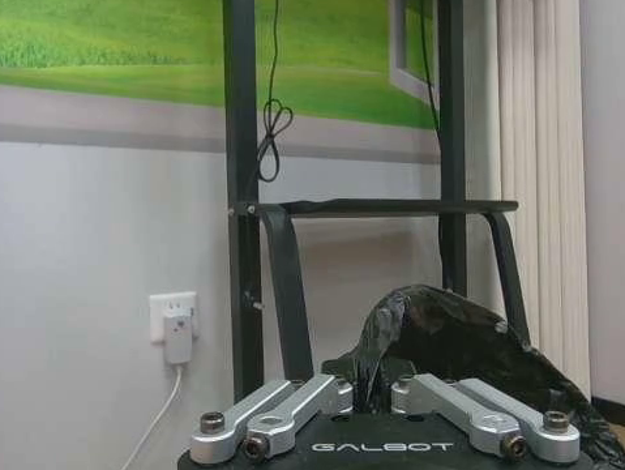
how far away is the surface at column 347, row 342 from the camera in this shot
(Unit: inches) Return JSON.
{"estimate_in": 44.5}

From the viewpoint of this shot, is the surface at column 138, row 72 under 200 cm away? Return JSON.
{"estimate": true}

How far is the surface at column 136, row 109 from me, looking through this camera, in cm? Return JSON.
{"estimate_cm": 90.6}

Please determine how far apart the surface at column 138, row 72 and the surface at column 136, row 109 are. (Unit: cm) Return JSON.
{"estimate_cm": 6.4}

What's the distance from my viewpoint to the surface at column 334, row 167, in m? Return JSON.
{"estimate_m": 1.117}

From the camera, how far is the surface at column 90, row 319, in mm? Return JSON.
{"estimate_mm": 870}

